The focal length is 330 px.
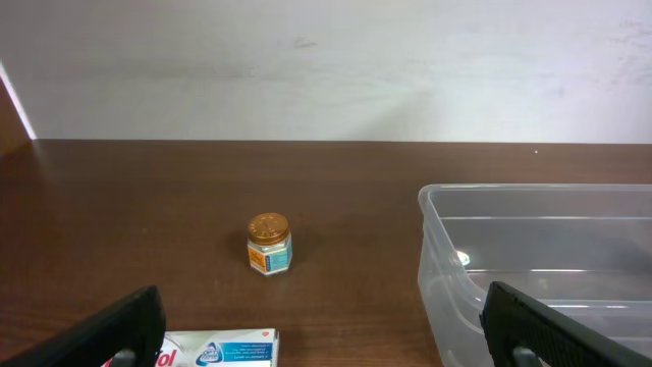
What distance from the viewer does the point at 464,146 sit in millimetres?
627

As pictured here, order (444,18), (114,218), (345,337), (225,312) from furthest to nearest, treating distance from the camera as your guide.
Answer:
(444,18) → (114,218) → (225,312) → (345,337)

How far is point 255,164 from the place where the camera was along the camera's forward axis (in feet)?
1.802

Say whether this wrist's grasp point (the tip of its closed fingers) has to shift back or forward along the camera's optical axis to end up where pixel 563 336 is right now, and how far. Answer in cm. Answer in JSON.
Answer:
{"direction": "back", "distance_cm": 3.1}

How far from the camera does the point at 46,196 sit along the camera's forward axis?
45.7 centimetres

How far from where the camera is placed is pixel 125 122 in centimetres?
61.8

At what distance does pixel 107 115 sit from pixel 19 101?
15.5cm

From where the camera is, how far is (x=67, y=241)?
0.377 meters

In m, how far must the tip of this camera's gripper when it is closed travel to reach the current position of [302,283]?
0.242

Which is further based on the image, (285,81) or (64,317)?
(285,81)

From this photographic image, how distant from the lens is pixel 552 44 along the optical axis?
556mm

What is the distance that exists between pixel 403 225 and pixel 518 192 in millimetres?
148

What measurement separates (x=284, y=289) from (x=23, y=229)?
33.6 centimetres

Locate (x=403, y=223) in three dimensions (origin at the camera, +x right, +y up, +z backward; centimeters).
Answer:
(9.5, -4.9, -41.4)

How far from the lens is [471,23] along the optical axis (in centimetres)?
54.1

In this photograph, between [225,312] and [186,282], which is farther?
[186,282]

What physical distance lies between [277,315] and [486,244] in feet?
0.680

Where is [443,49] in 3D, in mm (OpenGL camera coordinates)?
(197, 230, -560)

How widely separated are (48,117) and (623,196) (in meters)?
0.859

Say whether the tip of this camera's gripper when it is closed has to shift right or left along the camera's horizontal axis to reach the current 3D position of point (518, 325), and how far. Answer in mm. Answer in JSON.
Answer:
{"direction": "right", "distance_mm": 47}

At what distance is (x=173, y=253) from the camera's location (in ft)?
1.190

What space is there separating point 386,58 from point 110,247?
49.1 cm

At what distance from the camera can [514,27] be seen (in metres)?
0.542

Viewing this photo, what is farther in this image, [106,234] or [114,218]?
[114,218]

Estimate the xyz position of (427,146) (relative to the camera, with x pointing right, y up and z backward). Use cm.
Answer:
(18.8, 7.2, -62.5)

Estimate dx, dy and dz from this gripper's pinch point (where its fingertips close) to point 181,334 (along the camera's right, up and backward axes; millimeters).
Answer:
(-105, -76, -144)

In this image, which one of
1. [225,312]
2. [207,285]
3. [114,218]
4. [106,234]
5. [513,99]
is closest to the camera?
[225,312]
